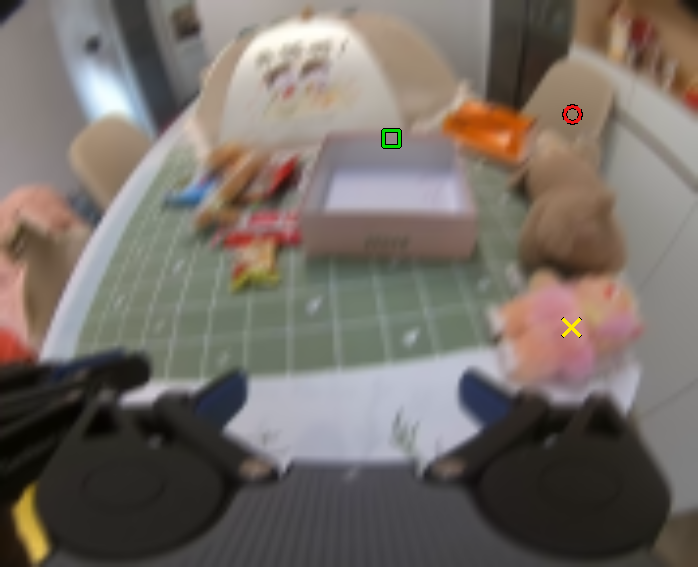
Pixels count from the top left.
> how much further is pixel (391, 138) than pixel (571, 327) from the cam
About 8.4 inches
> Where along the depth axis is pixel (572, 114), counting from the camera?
About 34.7 inches
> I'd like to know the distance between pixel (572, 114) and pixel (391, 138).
About 39.0 inches
